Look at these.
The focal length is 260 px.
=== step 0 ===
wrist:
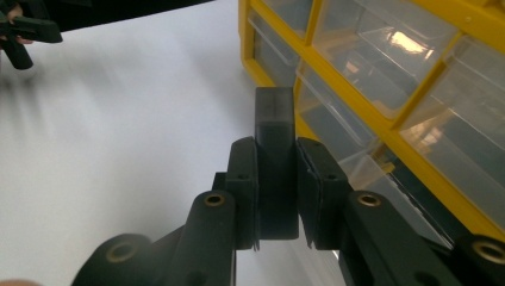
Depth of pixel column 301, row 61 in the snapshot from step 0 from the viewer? 0.272 m
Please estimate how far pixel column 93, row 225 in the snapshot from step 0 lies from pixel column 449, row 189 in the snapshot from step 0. 0.317 m
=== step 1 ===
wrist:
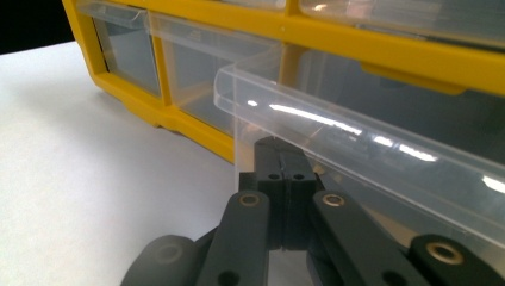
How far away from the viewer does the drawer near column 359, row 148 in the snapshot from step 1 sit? 0.068 m
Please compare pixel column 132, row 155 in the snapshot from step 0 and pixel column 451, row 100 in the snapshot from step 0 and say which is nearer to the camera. pixel column 451, row 100 in the snapshot from step 0
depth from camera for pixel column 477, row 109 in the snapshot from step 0 0.147 m
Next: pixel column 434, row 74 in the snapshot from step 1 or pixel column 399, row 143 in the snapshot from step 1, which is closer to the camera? pixel column 399, row 143 in the snapshot from step 1
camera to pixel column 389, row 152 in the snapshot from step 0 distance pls 0.215 m
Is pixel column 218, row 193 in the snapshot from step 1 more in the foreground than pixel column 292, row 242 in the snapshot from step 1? no
